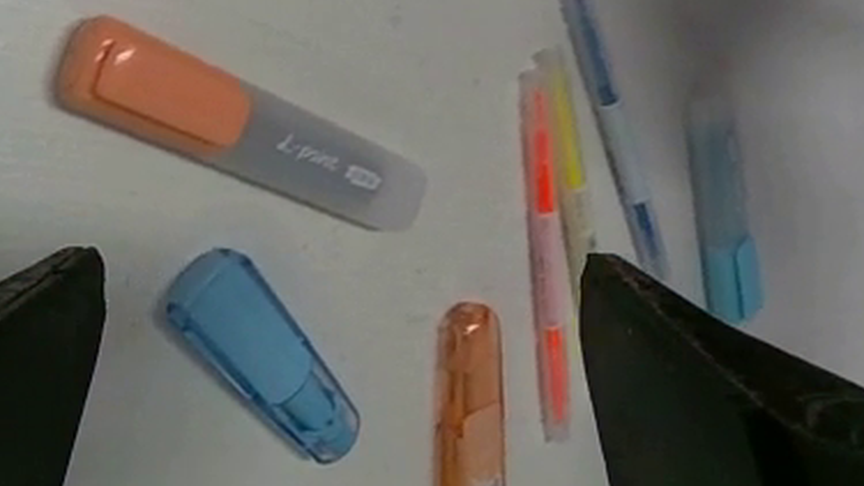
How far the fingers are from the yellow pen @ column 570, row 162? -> 0.205 meters
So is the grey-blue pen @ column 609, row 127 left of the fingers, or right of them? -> right
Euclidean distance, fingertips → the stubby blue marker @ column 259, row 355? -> 0.117 meters
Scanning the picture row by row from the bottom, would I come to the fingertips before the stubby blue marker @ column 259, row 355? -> no
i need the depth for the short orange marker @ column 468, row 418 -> 0.320 meters
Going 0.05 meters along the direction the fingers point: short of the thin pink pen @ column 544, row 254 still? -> yes
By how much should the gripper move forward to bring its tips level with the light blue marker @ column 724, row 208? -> 0.160 meters
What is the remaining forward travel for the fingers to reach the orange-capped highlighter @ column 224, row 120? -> 0.075 meters
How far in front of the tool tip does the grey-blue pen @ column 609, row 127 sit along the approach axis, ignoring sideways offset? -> 0.154 meters
